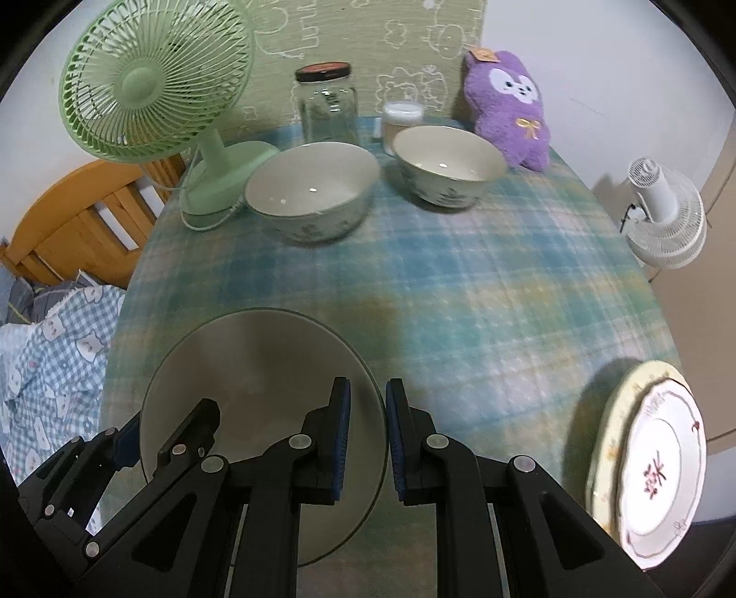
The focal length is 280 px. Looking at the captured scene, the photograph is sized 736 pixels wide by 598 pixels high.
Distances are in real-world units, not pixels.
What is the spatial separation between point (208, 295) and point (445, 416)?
249mm

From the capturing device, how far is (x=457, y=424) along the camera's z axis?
0.195 metres

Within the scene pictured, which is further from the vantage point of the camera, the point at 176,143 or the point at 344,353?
the point at 176,143

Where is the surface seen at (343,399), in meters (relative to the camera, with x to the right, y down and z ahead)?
(-0.008, 0.031, 0.102)

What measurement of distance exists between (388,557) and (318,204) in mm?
324

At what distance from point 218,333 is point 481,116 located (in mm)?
450

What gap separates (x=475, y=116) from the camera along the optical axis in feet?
1.153

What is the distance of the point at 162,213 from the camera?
33.8 cm

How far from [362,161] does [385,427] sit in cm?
24.3

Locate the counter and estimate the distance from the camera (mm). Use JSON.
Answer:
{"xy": [483, 285], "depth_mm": 252}

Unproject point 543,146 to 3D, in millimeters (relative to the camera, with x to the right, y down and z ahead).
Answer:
(274, -261, 318)

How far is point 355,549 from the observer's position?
15.2cm

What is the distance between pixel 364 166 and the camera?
0.248 meters

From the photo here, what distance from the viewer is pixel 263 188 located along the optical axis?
24.5 cm

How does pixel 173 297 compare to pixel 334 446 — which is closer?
pixel 334 446

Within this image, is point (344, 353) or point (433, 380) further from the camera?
point (433, 380)

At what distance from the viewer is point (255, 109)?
368mm

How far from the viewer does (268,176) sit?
0.251m
